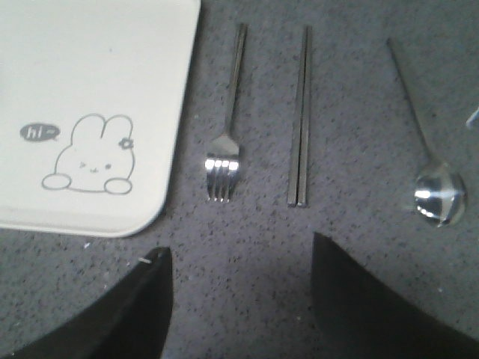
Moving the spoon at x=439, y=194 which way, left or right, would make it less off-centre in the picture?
left
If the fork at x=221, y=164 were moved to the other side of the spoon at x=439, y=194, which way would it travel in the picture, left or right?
right
